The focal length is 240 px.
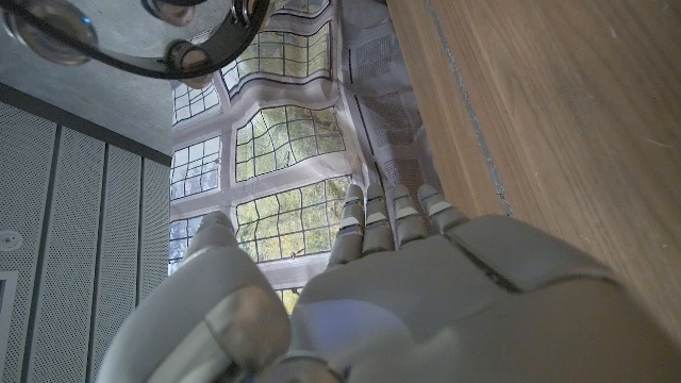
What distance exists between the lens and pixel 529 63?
211 mm

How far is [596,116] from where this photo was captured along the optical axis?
162 millimetres

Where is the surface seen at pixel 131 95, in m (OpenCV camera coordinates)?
(-0.999, -0.463, 1.160)

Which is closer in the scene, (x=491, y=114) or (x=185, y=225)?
(x=491, y=114)

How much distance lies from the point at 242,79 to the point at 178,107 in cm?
35.1

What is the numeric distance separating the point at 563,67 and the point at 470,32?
6.04 inches

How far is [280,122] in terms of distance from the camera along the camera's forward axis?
2.097ft

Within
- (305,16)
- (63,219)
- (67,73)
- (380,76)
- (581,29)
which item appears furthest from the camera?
(63,219)

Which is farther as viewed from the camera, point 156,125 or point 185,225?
point 156,125

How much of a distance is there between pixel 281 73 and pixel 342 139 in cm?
28.3

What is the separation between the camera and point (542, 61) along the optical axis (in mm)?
196

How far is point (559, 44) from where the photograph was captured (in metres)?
0.18

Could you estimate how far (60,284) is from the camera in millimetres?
1040

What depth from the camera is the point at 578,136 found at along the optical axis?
0.18 meters

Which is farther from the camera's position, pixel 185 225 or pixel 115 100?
pixel 115 100

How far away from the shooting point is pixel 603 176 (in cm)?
16.6

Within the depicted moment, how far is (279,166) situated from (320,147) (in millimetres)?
130

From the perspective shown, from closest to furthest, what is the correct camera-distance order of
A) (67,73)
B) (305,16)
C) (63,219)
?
(305,16)
(67,73)
(63,219)

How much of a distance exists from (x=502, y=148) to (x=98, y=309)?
1692mm

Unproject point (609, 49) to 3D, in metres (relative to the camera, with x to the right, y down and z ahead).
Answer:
(0.167, -0.083, 0.144)

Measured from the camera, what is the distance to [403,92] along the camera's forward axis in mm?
674

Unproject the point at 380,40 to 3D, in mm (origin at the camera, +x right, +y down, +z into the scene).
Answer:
(138, -443, 726)

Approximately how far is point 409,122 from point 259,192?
444mm
